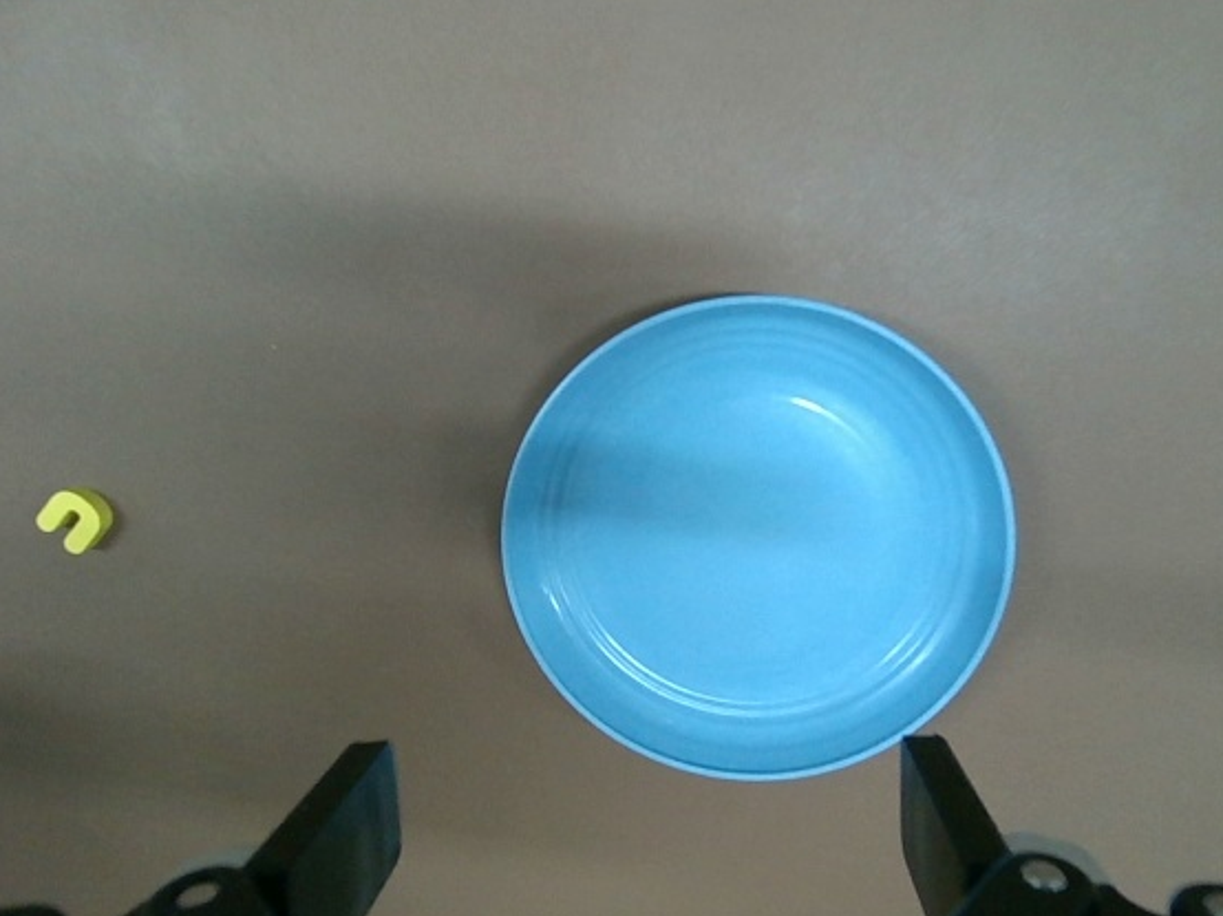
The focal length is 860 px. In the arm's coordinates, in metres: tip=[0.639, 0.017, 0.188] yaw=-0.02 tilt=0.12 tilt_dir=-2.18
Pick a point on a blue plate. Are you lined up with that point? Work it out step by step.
Blue plate: pixel (758, 528)
Spot straight below the gripper: (705, 489)
Gap right in the image ≈ 0.021 m
Gap up in the image ≈ -0.017 m
Image right, in the arm's axes = (cos(yaw), sin(yaw)) = (cos(-0.02), sin(-0.02)) = (1.000, -0.020)
Image up, in the arm's axes = (-sin(yaw), cos(yaw)) = (0.020, 1.000)
Move = gap right × image right + gap up × image up = 0.021 × (1.000, -0.020) + (-0.017) × (0.020, 1.000) = (0.021, -0.017) m
Goal = tip + move = (0.639, 0.017) + (0.021, -0.017) = (0.660, 0.000) m
Length of the move = √(0.021² + (-0.017)²) = 0.027 m
Lined up (within 0.02 m)? 0.027 ≥ 0.02, so no
